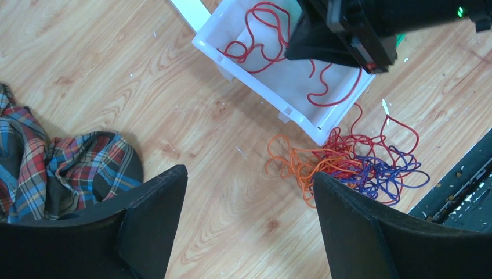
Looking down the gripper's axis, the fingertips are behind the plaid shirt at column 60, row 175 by 7.9 cm.
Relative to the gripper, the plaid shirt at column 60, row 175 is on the left.
